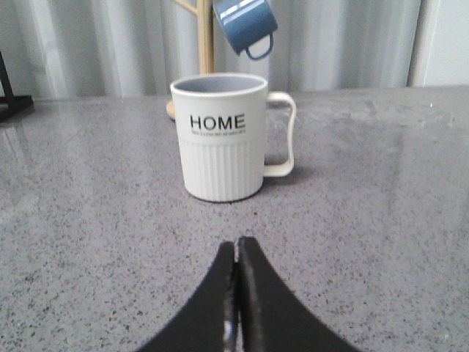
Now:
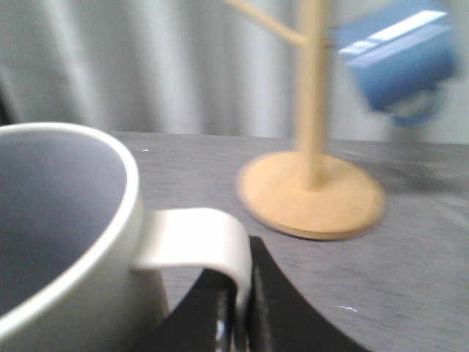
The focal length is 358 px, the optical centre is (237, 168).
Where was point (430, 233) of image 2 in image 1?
[273, 123]
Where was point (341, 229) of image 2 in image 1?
hidden
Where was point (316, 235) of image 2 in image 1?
hidden
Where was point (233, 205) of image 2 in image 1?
[160, 122]
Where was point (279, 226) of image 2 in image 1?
hidden
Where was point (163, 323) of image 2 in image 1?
on the gripper
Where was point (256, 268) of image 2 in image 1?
on the gripper
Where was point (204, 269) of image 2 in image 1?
on the gripper
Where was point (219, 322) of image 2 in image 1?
on the gripper
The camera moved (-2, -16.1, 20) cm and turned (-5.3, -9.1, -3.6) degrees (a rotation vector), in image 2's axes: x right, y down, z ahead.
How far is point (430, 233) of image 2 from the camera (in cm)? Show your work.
In image 1: (273, 123)
Lens distortion: small
Corrected for the turn = (273, 123) rotated by (5.3, 9.1, 3.6) degrees = (337, 91)
Shift in y = 91 - 233 = -142 px
Pixels from centre = 91 - 168 = -77 px
Depth = (focal length * move down - pixels from centre * move ahead) / shift = (358 * (-16.1) - (-77) * 20) / (-142) = (-5763.8 - (-1540)) / (-142) = -4223.8 / (-142) = 29.7 cm
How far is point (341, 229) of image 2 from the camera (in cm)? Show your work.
In image 1: hidden, so can't triangulate
Depth: about 28.9 cm
